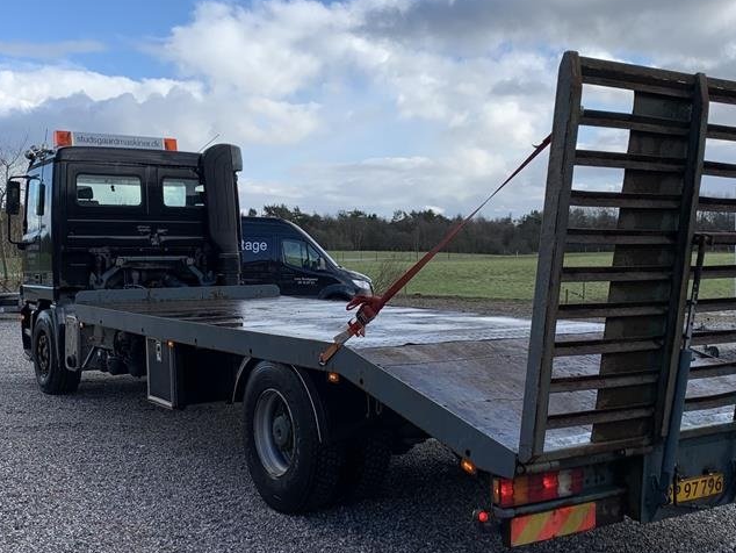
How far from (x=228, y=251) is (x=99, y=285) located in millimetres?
1433

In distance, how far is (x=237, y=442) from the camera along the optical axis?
7.03m

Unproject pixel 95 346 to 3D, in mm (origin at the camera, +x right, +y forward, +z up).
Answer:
(-2594, 8186, -671)

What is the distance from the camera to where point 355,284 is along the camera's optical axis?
1602 centimetres

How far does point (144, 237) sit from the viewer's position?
9199mm

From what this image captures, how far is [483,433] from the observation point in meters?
3.47

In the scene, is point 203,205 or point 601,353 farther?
point 203,205

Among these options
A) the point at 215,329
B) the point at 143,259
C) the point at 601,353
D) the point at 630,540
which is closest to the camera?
the point at 601,353

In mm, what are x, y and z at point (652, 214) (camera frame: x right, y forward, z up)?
(1132, 3436, 246)

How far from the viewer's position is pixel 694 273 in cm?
352

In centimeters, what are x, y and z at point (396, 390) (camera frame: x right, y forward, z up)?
(13, 390, -52)

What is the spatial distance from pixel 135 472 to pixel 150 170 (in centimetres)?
411

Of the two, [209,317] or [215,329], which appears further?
[209,317]

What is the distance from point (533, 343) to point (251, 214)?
14.0m

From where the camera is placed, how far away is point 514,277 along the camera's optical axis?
2793 cm

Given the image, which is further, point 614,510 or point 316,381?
point 316,381

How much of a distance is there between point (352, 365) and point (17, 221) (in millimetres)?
7560

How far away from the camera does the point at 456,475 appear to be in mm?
5899

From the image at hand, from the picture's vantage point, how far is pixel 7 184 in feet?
32.3

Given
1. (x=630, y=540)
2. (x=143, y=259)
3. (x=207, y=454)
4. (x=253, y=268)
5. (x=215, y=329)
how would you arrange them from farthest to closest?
(x=253, y=268) > (x=143, y=259) > (x=207, y=454) > (x=215, y=329) > (x=630, y=540)

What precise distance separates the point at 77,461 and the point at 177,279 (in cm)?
328

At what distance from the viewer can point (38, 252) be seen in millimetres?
9347

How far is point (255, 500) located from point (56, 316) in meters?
4.60
